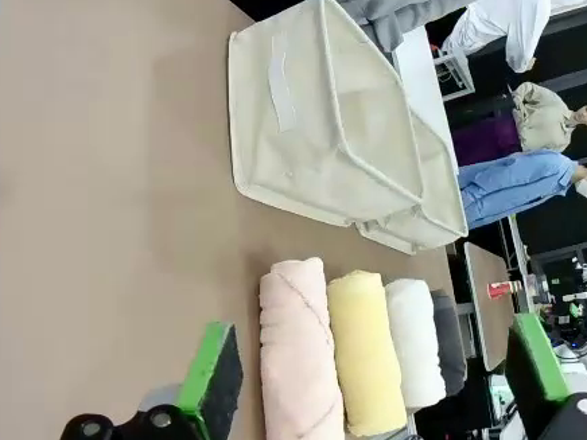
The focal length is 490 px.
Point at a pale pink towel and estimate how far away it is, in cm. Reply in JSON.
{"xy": [303, 402], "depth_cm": 43.3}
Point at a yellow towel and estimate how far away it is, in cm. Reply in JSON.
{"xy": [365, 361], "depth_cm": 58.9}
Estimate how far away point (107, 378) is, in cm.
30.0
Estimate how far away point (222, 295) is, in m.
0.451
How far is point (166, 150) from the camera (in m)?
0.429
